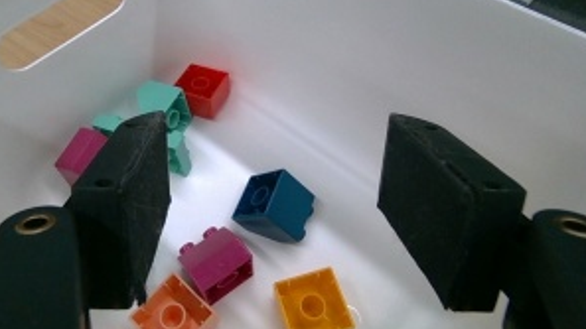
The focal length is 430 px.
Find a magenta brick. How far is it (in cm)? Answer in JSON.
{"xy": [216, 261], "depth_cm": 22.0}
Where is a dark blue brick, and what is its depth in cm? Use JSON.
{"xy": [275, 203], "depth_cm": 23.8}
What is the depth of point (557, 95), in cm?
15.9
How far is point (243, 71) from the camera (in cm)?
30.3
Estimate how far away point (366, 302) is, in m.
0.232
